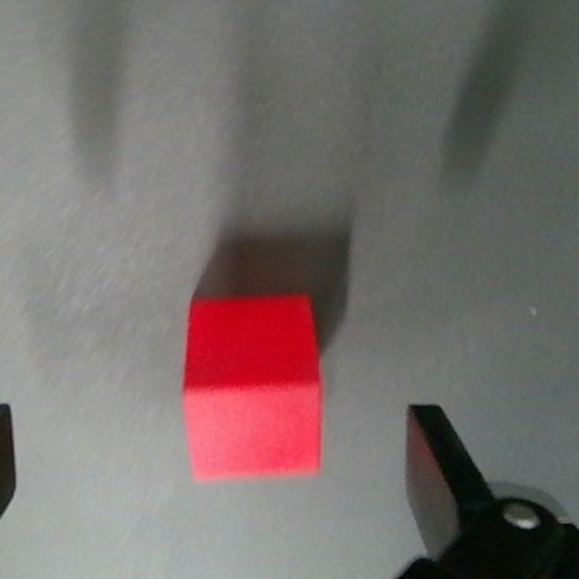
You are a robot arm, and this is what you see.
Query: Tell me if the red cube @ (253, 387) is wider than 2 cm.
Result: Yes.
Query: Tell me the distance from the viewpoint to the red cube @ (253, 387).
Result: 164 mm.
